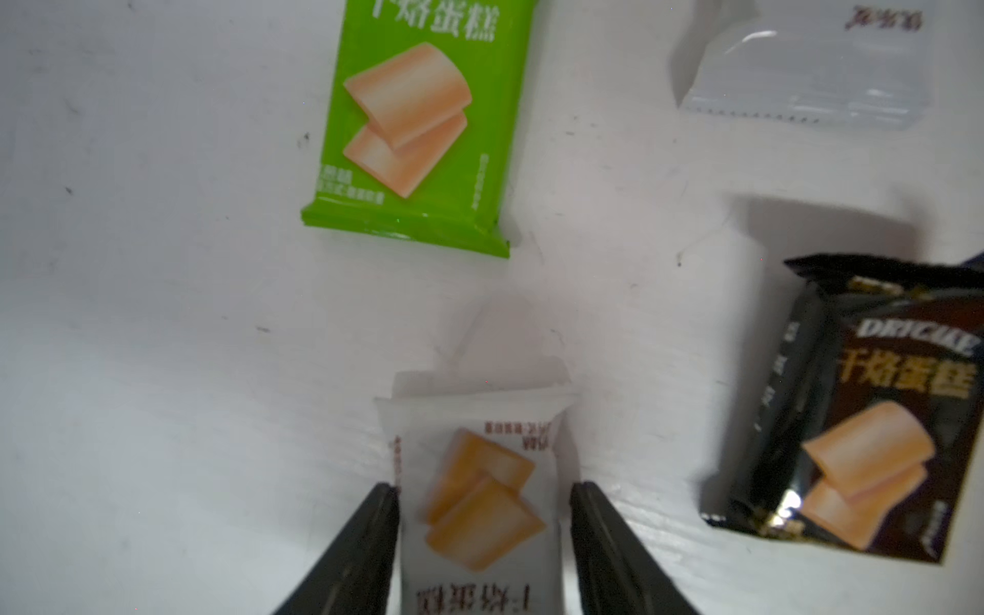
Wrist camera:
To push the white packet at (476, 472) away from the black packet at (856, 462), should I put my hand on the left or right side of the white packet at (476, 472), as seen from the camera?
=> Right
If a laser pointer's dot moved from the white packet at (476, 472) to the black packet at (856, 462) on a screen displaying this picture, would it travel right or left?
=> Right
